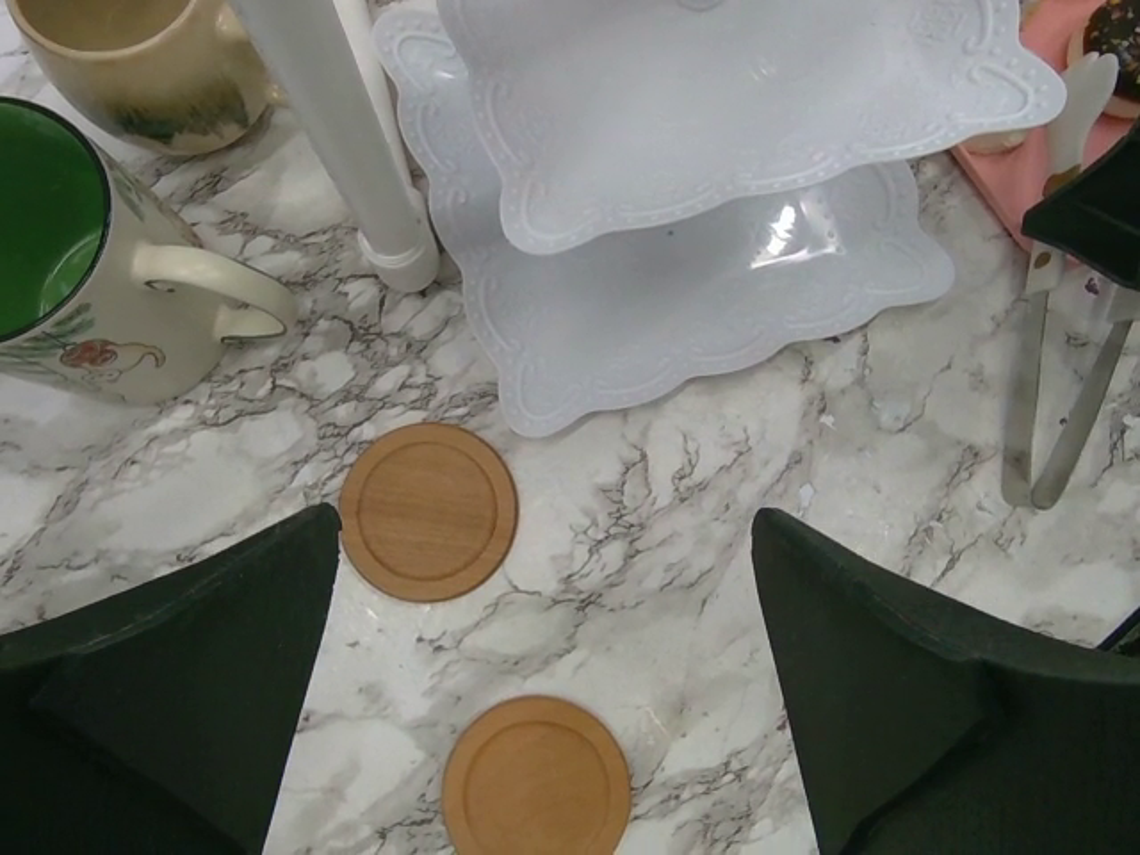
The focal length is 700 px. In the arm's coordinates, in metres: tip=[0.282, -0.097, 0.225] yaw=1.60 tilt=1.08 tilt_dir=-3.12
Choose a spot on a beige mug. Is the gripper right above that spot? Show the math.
Beige mug: pixel (168, 75)
Where the gripper would land: (558, 556)
Error right in the picture ≈ -0.173 m
Error up in the picture ≈ 0.208 m
Picture right, in the arm's axes = (cos(yaw), sin(yaw)) = (cos(1.60), sin(1.60)) = (-0.029, 1.000)
Picture up, in the arm's axes = (-sin(yaw), cos(yaw)) = (-1.000, -0.029)
Move = error right · picture right + error up · picture up = -0.173 · (-0.029, 1.000) + 0.208 · (-1.000, -0.029) = (-0.203, -0.179) m
Target = tip + move = (0.282, -0.097) + (-0.203, -0.179) = (0.079, -0.276) m
Distance to move = √((-0.203)² + (-0.179)²) = 0.271 m
Lined up (within 0.02 m)? 0.271 ≥ 0.02, so no
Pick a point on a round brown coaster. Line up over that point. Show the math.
Round brown coaster: pixel (430, 499)
Where the gripper would land: (558, 556)
Error right in the picture ≈ -0.065 m
Error up in the picture ≈ 0.028 m
Picture right, in the arm's axes = (cos(yaw), sin(yaw)) = (cos(1.60), sin(1.60)) = (-0.029, 1.000)
Picture up, in the arm's axes = (-sin(yaw), cos(yaw)) = (-1.000, -0.029)
Move = error right · picture right + error up · picture up = -0.065 · (-0.029, 1.000) + 0.028 · (-1.000, -0.029) = (-0.026, -0.066) m
Target = tip + move = (0.282, -0.097) + (-0.026, -0.066) = (0.256, -0.163) m
Distance to move = √((-0.026)² + (-0.066)²) = 0.071 m
Lined up already (within 0.02 m)? 0.071 ≥ 0.02, so no
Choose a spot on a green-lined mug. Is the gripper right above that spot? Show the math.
Green-lined mug: pixel (120, 310)
Where the gripper would land: (558, 556)
Error right in the picture ≈ -0.176 m
Error up in the picture ≈ 0.095 m
Picture right, in the arm's axes = (cos(yaw), sin(yaw)) = (cos(1.60), sin(1.60)) = (-0.029, 1.000)
Picture up, in the arm's axes = (-sin(yaw), cos(yaw)) = (-1.000, -0.029)
Move = error right · picture right + error up · picture up = -0.176 · (-0.029, 1.000) + 0.095 · (-1.000, -0.029) = (-0.090, -0.179) m
Target = tip + move = (0.282, -0.097) + (-0.090, -0.179) = (0.192, -0.276) m
Distance to move = √((-0.090)² + (-0.179)²) = 0.200 m
Lined up (within 0.02 m)? 0.200 ≥ 0.02, so no
